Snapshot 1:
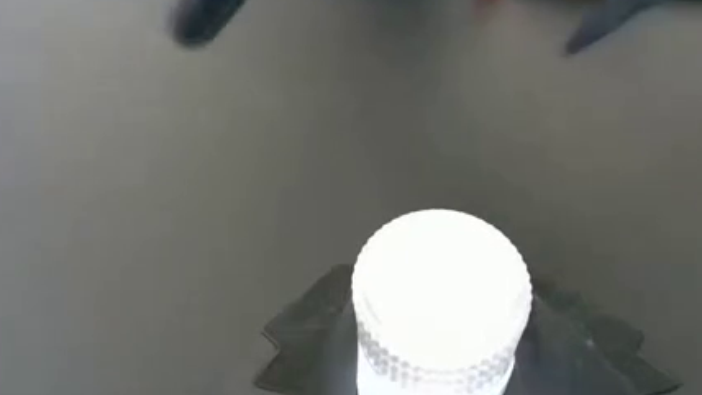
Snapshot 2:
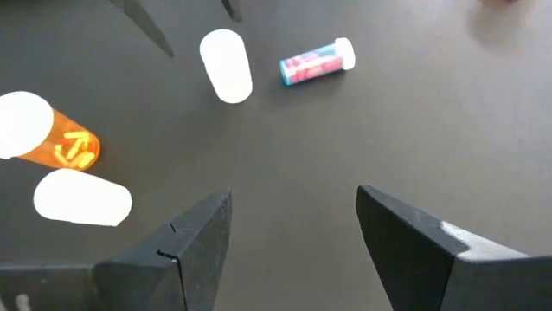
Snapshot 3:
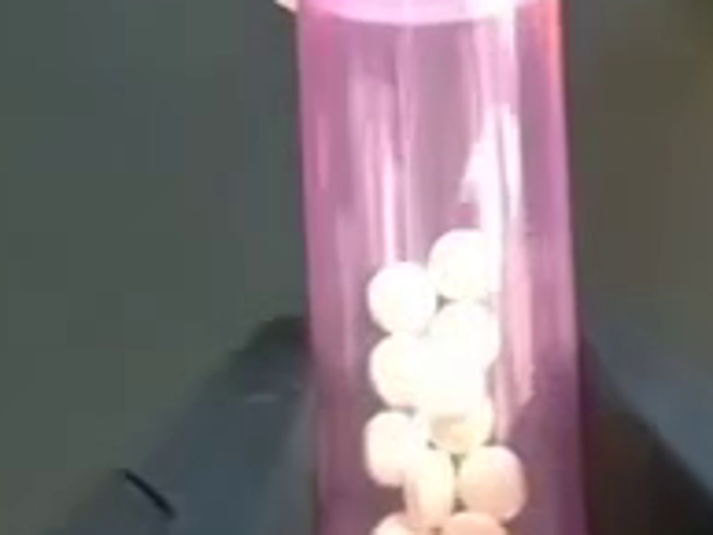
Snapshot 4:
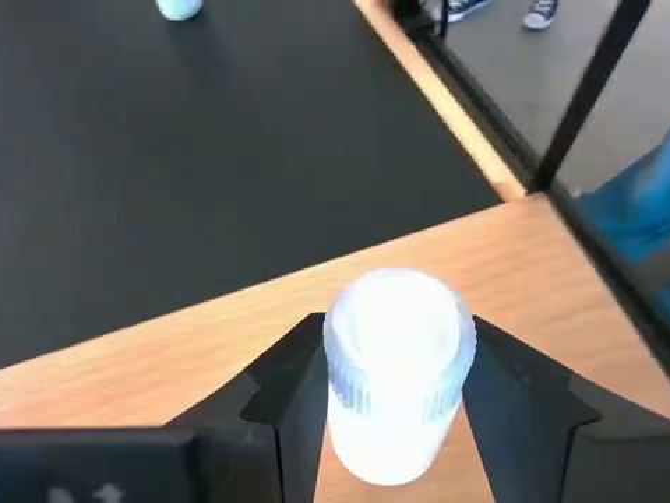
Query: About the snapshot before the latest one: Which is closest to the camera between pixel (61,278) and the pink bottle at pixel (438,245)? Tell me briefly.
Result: The pink bottle at pixel (438,245) sits closer.
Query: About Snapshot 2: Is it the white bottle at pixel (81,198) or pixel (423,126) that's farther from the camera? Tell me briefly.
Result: Pixel (423,126) is the more distant one.
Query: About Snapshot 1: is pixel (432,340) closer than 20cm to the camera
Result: yes
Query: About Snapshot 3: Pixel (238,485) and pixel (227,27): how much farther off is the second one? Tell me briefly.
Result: 11.3cm more distance.
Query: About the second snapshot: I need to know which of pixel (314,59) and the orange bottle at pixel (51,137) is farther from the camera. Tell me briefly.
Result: Pixel (314,59).
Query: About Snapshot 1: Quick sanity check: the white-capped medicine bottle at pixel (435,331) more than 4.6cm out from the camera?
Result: yes
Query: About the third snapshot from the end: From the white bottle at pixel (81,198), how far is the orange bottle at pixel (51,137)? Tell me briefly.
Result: Approximately 5.2cm.
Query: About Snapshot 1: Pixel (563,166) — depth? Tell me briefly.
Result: Roughly 28.8cm from the viewpoint.
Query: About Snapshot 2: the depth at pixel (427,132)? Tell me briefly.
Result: Pixel (427,132) sits about 24.3cm away.
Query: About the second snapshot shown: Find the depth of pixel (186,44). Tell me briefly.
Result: Somewhere near 28.1cm.
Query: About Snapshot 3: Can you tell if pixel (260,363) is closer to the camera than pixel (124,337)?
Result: yes
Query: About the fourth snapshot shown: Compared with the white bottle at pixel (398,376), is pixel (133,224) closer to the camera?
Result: no
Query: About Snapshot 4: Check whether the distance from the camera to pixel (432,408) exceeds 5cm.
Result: yes
